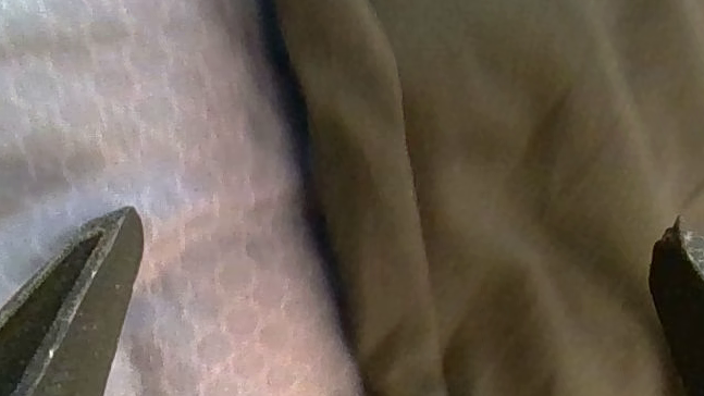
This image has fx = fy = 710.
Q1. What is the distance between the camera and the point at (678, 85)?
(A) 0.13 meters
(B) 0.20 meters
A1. B

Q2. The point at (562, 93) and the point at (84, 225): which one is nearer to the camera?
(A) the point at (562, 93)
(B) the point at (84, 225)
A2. B

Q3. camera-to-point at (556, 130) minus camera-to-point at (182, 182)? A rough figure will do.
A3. 0.03 meters

